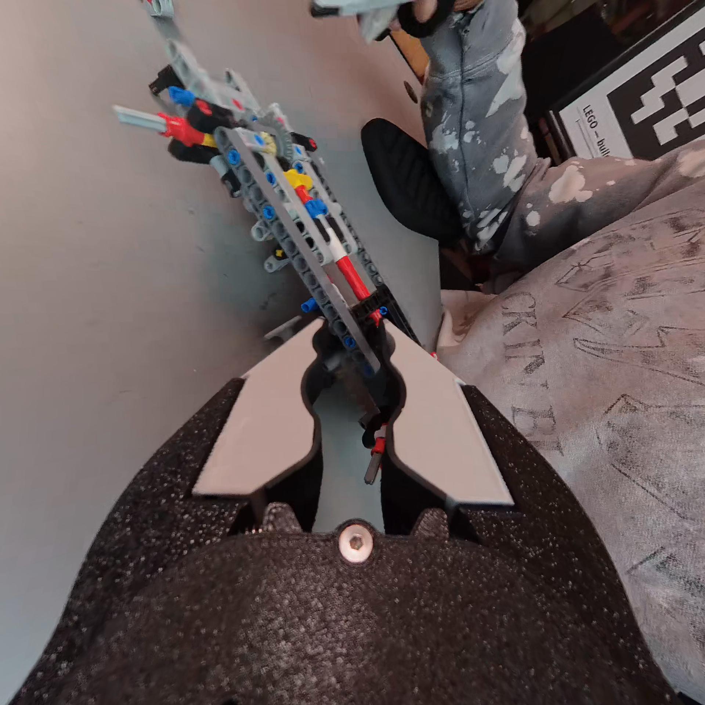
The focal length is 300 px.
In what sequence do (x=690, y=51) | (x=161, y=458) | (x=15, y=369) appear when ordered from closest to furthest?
(x=161, y=458) → (x=15, y=369) → (x=690, y=51)

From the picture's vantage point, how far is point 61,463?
0.326 feet

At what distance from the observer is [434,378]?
0.319 ft

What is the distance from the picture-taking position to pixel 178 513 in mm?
59

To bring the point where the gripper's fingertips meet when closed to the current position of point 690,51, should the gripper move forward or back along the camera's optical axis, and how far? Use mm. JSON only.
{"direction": "forward", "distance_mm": 327}

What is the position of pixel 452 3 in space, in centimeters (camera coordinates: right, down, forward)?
(6.2, -21.7, 18.4)

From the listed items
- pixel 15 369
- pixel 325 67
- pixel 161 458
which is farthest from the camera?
pixel 325 67

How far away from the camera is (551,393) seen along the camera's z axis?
217 mm

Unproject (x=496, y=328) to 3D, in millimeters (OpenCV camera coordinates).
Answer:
(131, -22, 269)

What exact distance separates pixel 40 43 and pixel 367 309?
0.18 meters

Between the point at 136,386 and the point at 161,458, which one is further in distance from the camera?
the point at 136,386

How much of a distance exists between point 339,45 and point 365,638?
0.48 meters

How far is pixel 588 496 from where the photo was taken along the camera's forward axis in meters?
0.18

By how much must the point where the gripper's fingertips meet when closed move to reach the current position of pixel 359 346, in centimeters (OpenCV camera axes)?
(0.3, 1.2, -2.1)

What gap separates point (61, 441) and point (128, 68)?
0.612 feet

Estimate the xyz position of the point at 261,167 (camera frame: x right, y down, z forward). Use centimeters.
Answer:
(-4.0, -8.2, 13.2)

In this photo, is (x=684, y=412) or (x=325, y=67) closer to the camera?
(x=684, y=412)

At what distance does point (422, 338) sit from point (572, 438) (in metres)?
0.14

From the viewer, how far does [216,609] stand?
4.4 centimetres

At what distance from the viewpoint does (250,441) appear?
7.5cm

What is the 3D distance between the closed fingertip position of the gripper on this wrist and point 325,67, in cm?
31.0

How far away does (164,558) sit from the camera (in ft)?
0.17

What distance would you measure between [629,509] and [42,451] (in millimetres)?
276

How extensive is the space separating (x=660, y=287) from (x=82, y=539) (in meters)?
0.33

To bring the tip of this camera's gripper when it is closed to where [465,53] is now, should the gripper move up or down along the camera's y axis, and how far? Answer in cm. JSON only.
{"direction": "up", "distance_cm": 24.8}

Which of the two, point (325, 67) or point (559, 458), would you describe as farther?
point (325, 67)

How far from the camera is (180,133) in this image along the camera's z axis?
4.41 inches
